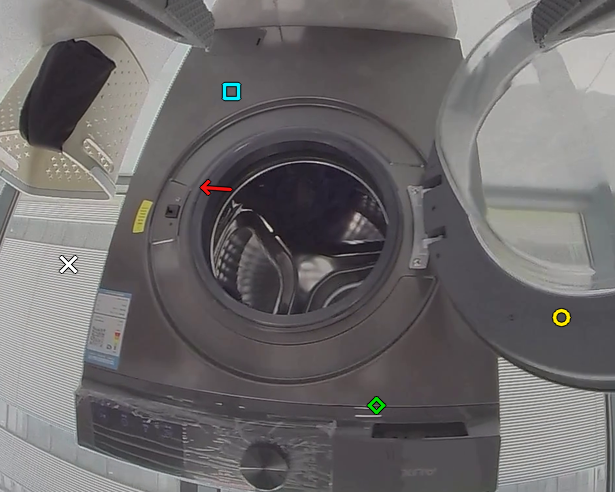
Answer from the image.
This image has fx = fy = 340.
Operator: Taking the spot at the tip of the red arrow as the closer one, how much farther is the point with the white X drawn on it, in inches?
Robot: 37.1
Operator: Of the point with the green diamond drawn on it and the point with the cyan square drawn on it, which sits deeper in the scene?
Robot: point with the cyan square drawn on it
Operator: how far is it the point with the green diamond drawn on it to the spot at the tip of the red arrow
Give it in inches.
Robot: 16.1
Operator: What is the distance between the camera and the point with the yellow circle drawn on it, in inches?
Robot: 9.8
